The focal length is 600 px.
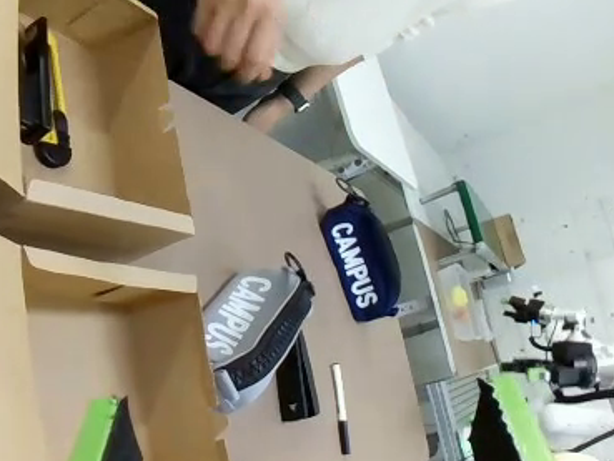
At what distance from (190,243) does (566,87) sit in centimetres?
303.8

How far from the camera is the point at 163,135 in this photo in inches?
21.19

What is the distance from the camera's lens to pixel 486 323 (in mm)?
2764

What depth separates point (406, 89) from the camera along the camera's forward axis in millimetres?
2940

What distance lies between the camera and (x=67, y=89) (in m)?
0.536

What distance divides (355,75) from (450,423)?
3.955ft

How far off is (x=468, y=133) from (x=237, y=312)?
3027 millimetres

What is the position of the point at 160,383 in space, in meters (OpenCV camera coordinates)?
(-0.125, 0.131, 0.497)

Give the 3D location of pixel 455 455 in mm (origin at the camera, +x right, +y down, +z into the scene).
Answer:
(524, 778, 1967)

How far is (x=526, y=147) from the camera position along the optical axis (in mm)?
3382

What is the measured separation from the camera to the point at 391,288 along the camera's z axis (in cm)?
105.8

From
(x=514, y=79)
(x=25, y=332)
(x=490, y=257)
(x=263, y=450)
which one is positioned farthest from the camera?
(x=514, y=79)

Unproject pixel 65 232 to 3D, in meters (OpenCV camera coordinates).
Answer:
(-0.179, 0.001, 0.425)

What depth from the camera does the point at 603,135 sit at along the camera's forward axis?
10.493ft

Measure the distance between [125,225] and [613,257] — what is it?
319.0 cm

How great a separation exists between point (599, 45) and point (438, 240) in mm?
1500

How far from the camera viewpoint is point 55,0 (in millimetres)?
501

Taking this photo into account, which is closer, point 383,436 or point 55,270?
point 55,270

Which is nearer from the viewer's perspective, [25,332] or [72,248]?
[25,332]

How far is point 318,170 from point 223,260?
0.438 metres

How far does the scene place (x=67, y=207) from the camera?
37.5 cm

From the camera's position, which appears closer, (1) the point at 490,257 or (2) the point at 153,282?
(2) the point at 153,282

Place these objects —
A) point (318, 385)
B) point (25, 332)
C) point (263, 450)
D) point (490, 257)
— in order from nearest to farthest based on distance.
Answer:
point (25, 332) < point (263, 450) < point (318, 385) < point (490, 257)
